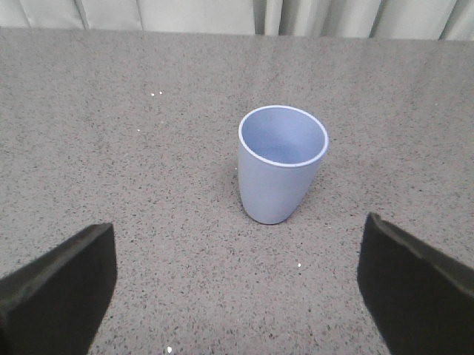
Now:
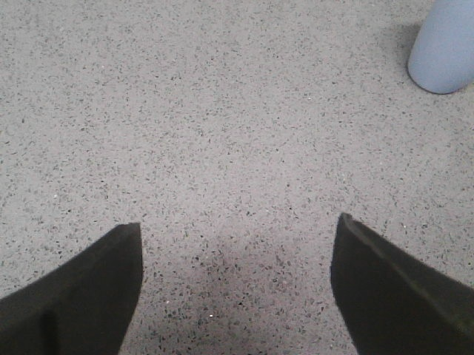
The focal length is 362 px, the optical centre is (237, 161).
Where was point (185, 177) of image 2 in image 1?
[216, 292]
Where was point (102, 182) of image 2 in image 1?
[143, 291]
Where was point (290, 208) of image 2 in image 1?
[311, 333]
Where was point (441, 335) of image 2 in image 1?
on the gripper
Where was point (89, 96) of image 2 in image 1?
[141, 212]
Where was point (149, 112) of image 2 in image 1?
[190, 229]
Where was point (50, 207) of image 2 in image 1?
hidden
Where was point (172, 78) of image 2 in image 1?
[211, 201]
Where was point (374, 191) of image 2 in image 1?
hidden
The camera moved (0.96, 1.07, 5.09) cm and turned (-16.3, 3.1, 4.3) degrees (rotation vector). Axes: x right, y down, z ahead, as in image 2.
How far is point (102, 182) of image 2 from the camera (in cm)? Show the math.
Match in image 1: (143, 291)
Lens distortion: small
Corrected for the turn = (143, 291) rotated by (16.3, -3.1, -4.3) degrees = (134, 191)
Parallax in x = 134 - 102 = 32 px
Pixels from centre = 134 - 237 = -103 px
Depth = (focal length × move right - pixels from centre × move ahead) / parallax = (362 × 0.96 - (-103) × 5.09) / 32 = (347.52 - (-524.27)) / 32 = 871.79 / 32 = 27.2 cm
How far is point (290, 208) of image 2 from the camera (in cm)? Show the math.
Match in image 1: (311, 333)
Lens distortion: small
Corrected for the turn = (311, 333) rotated by (16.3, -3.1, -4.3) degrees = (293, 214)
Parallax in y = 214 - 208 = 6 px, too small to triangulate
Depth ≈ 28.2 cm
